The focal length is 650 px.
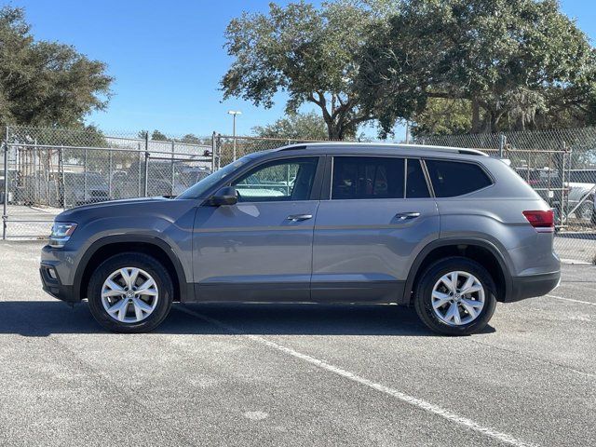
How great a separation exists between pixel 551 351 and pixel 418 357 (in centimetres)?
136

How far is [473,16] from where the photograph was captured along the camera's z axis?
23688 millimetres

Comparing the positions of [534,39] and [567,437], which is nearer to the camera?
[567,437]

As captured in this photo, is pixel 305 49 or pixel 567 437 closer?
pixel 567 437

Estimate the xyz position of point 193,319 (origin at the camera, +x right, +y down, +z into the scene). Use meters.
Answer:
(-1.15, 1.06, 7.19)

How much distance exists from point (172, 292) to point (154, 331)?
0.47 m

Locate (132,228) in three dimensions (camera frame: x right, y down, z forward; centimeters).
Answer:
(-159, 5, 628)

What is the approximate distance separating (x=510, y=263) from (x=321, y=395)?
2.78 m

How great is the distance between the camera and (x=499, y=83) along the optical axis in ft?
79.3

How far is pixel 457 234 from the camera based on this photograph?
648 centimetres

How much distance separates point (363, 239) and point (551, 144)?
15517mm

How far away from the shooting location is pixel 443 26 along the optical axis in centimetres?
2412

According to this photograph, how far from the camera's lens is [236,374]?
5188 millimetres

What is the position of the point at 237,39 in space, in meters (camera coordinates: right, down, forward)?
(-2.97, -8.97, 31.83)

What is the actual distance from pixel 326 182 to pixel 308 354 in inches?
69.3

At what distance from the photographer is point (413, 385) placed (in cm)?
503

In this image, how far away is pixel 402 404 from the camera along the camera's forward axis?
459 cm

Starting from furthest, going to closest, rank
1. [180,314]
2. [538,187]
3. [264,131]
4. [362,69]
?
[264,131]
[362,69]
[538,187]
[180,314]

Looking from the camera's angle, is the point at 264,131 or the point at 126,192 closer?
the point at 126,192

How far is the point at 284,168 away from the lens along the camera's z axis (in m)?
6.71

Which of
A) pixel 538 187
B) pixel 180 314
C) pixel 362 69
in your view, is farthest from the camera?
pixel 362 69

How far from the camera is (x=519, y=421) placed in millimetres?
4332

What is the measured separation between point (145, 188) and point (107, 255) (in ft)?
25.1
